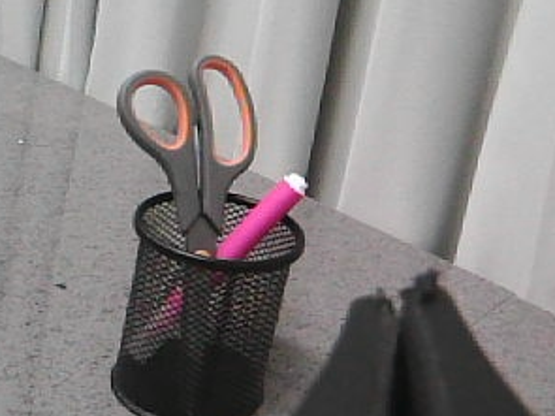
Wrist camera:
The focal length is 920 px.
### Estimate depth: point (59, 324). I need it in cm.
Around 57.0 centimetres.

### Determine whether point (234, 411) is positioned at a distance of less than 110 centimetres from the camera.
yes

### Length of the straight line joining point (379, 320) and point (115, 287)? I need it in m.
That's roughly 0.532 metres.

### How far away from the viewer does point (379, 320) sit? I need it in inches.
It's about 4.1 inches away.

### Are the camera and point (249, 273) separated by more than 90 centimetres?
no

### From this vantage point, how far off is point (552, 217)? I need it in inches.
Around 26.7 inches.

